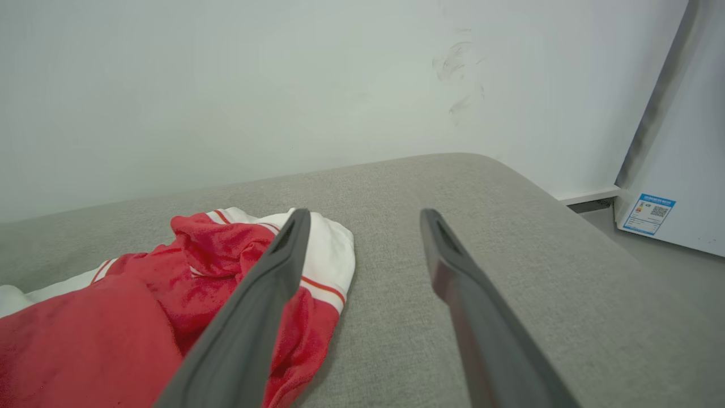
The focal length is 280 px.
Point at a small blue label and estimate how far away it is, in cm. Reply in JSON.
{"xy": [649, 215], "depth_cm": 64.0}
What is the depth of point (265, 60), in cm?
49.0
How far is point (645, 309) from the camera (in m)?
0.198
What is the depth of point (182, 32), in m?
0.447
